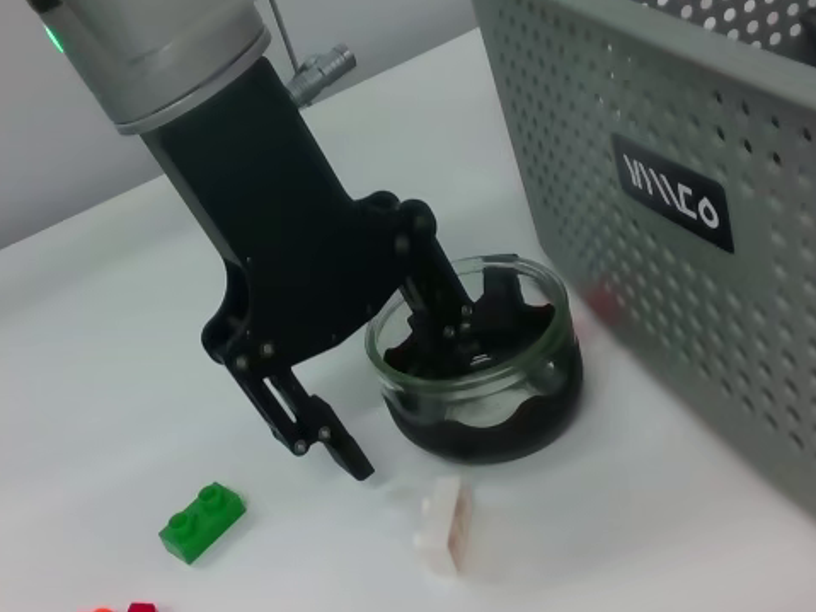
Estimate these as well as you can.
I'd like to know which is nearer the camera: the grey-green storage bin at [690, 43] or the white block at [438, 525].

grey-green storage bin

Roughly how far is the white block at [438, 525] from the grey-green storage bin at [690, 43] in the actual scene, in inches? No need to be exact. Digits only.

7

